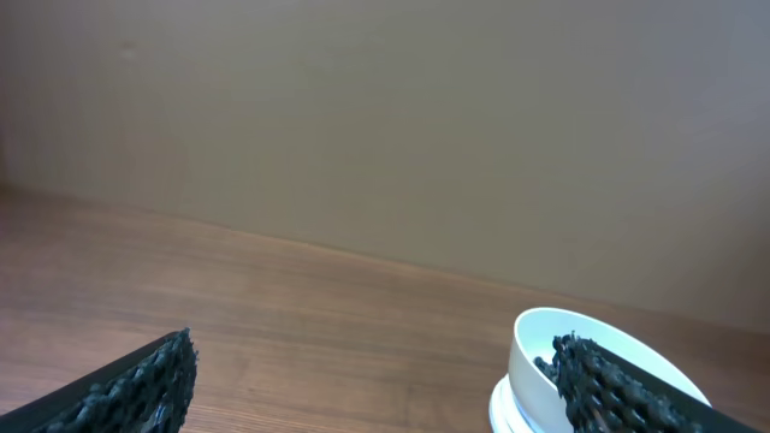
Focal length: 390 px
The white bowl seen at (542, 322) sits 36.4 centimetres from the gripper's fingertips.
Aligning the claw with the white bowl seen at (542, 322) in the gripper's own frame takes 16.4 centimetres right and 20.8 centimetres down.
